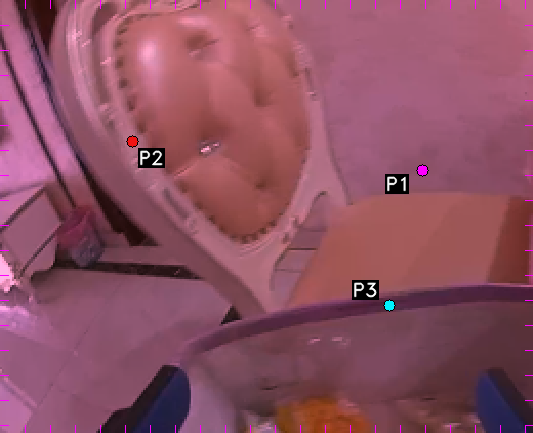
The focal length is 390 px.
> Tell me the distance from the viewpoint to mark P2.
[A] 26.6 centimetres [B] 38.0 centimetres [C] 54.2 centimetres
B
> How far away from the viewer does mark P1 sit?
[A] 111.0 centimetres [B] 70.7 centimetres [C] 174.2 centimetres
A
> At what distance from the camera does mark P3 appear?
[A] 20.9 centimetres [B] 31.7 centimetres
A
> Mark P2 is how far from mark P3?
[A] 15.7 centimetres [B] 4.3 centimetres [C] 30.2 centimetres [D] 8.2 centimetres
C
